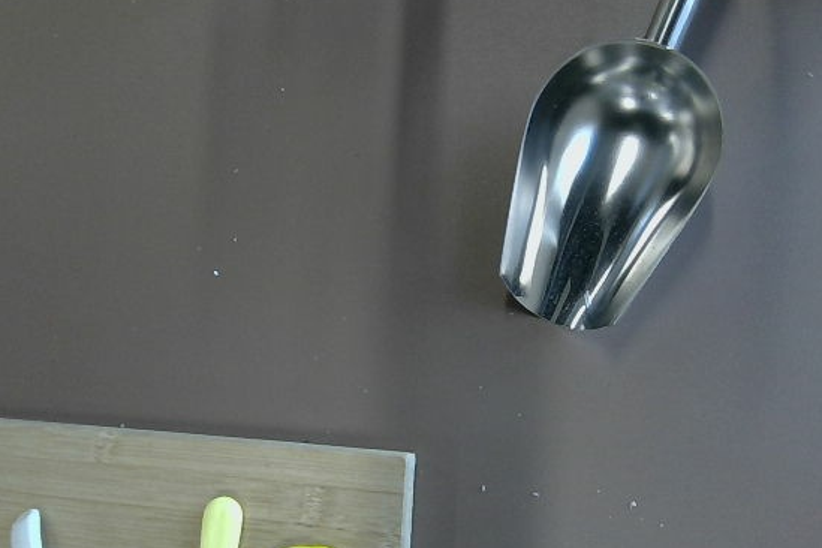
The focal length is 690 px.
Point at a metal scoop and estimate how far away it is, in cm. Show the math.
Pixel: (619, 157)
Edge pixels: (548, 83), (705, 187)
Size in pixels = sqrt((705 - 548)^2 + (187 - 83)^2) = 188 px
True size ≈ 9.5 cm
Distance from the camera = focal length * true size / size in pixels = 690 * 9.5 / 188 = 34.9 cm
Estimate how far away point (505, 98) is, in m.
0.400
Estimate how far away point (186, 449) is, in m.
0.399
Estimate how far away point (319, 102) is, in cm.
41.9
